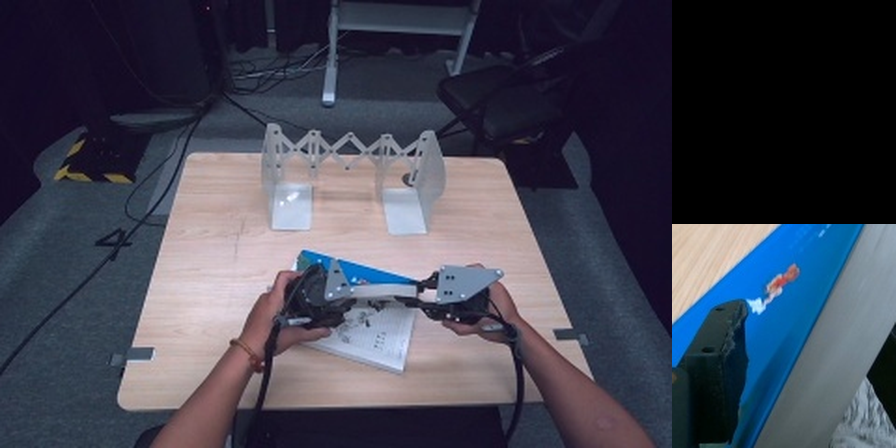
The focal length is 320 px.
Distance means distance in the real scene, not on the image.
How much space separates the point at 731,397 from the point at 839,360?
2.9 cm

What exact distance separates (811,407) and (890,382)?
0.081 feet

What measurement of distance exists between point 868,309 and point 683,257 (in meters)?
0.221

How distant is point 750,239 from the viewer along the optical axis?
9.97 inches

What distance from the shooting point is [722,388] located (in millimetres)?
78

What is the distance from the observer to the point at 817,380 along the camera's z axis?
0.078 metres

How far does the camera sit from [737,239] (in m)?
0.257

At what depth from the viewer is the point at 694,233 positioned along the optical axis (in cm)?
27.2

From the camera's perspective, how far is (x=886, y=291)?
77 millimetres

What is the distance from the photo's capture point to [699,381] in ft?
0.254

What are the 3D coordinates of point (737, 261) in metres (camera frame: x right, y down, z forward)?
(-0.036, -0.058, 0.246)

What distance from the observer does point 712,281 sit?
0.243 metres

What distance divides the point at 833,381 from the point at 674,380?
0.124ft

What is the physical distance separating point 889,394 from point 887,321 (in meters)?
0.023

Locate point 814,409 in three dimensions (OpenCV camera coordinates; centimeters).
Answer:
(0.8, 1.8, 7.9)

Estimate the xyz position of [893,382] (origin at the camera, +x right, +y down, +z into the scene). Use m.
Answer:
(0.030, 0.013, 0.086)

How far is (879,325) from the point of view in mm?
78
